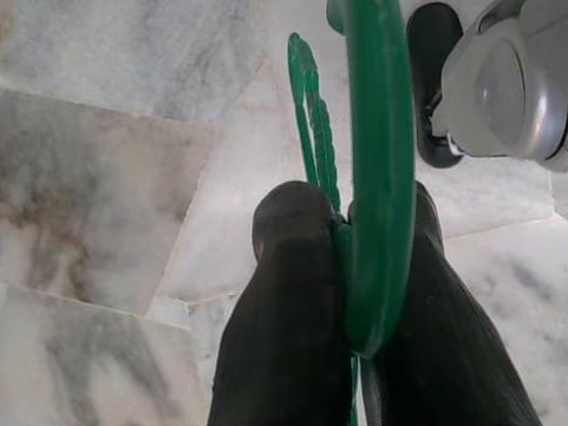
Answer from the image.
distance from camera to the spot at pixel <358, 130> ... 5.8 centimeters
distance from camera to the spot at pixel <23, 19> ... 64.4 centimeters
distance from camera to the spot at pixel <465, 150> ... 32.5 centimeters
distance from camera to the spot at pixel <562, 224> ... 61.3 centimeters
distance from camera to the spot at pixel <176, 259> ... 72.2 centimeters
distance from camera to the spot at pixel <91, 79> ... 67.0 centimeters
